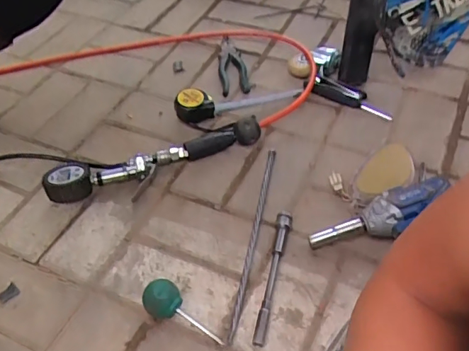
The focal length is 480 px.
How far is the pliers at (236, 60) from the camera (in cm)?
97.3
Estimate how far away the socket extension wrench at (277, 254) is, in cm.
64.5
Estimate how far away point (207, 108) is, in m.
0.84
